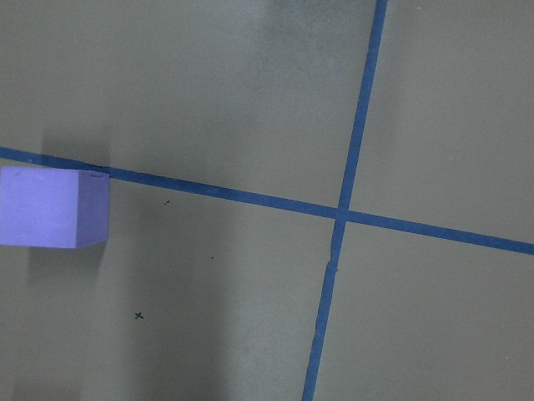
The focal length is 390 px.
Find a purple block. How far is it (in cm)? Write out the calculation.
Position in the image: (52, 208)
Opposite edges: (52, 246), (55, 169)
Size in pixels = sqrt((55 - 52)^2 + (246 - 169)^2) = 77 px
Physical size: about 5.9 cm
Depth = focal length * physical size / size in pixels = 390 * 5.9 / 77 = 29.9 cm
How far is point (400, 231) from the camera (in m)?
0.36
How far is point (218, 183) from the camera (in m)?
0.36
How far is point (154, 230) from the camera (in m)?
0.36
